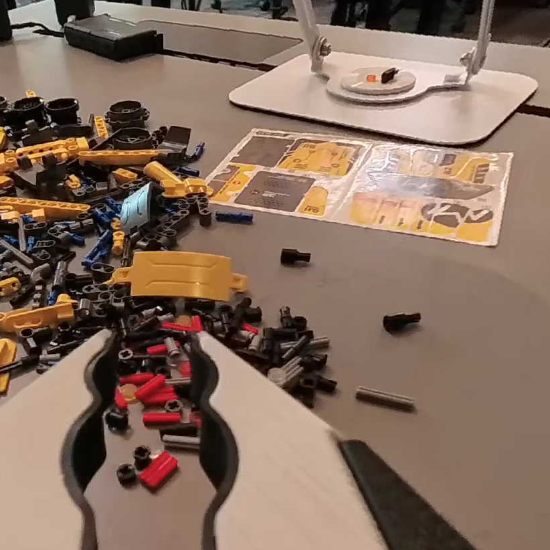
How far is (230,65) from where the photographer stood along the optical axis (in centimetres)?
65.0

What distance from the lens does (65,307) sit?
0.26 meters

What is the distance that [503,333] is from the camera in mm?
282

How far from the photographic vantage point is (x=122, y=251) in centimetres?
32.3

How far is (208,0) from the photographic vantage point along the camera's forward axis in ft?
14.86
